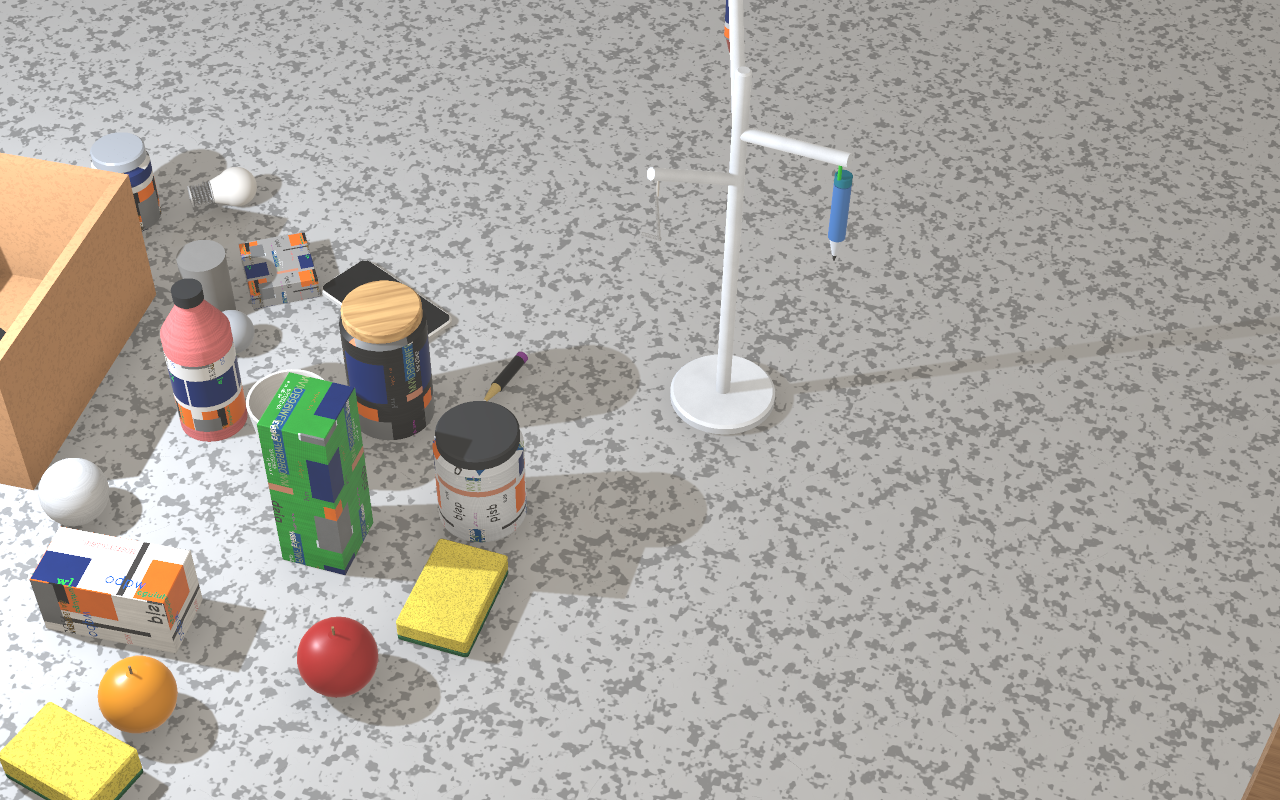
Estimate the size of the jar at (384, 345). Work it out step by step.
Physical size ≈ 16.6 cm
Opposite edges: (379, 281), (393, 439)
Size in pixels = √((393 - 379)² + (439 - 281)²) = 159 px
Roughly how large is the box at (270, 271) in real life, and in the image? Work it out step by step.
Physical size ≈ 7.4 cm
Opposite edges: (245, 276), (312, 263)
Size in pixels = √((312 - 245)² + (276 - 263)²) = 68 px
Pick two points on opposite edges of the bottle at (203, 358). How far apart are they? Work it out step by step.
Physical size ≈ 6.8 cm
Opposite edges: (167, 367), (235, 351)
Size in pixels = √((235 - 167)² + (367 - 351)²) = 70 px
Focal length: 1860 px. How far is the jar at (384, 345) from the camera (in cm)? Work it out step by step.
Distance = focal length × physical size / size in pixels = 1860 × 16.6 / 159 = 194.2 cm
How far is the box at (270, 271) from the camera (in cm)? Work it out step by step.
Distance = focal length × physical size / size in pixels = 1860 × 7.4 / 68 = 202.4 cm
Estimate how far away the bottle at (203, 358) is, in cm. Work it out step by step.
Distance = focal length × physical size / size in pixels = 1860 × 6.8 / 70 = 180.7 cm
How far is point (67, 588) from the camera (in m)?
1.692
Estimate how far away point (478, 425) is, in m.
1.774
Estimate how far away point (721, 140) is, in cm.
228.1
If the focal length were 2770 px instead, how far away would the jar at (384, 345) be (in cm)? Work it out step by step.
Distance = focal length × physical size / size in pixels = 2770 × 16.6 / 159 = 289.2 cm
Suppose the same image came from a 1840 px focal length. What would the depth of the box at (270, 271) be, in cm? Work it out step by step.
Distance = focal length × physical size / size in pixels = 1840 × 7.4 / 68 = 200.2 cm
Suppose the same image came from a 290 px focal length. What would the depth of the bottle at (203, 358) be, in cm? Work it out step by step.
Distance = focal length × physical size / size in pixels = 290 × 6.8 / 70 = 28.2 cm
